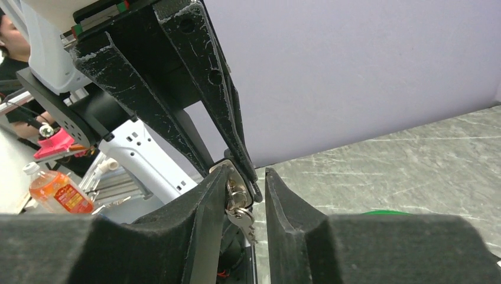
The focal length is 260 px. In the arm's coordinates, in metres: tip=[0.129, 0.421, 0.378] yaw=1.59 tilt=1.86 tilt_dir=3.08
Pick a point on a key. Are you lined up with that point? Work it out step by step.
Key: at (240, 217)
Where the gripper would land if lowered straight down: (253, 195)
Error right in the picture ≈ -0.011 m
Error up in the picture ≈ -0.008 m
Picture right, in the arm's axes = (cos(yaw), sin(yaw)) = (cos(1.59), sin(1.59)) = (-0.019, 1.000)
Picture up, in the arm's axes = (-sin(yaw), cos(yaw)) = (-1.000, -0.019)
Move = error right × picture right + error up × picture up = -0.011 × (-0.019, 1.000) + (-0.008) × (-1.000, -0.019) = (0.008, -0.011) m
Goal = tip + move = (0.129, 0.421) + (0.008, -0.011) = (0.137, 0.410) m
Length of the move = √(0.008² + (-0.011)²) = 0.014 m
Lined up (within 0.02 m)? 0.014 < 0.02, so yes
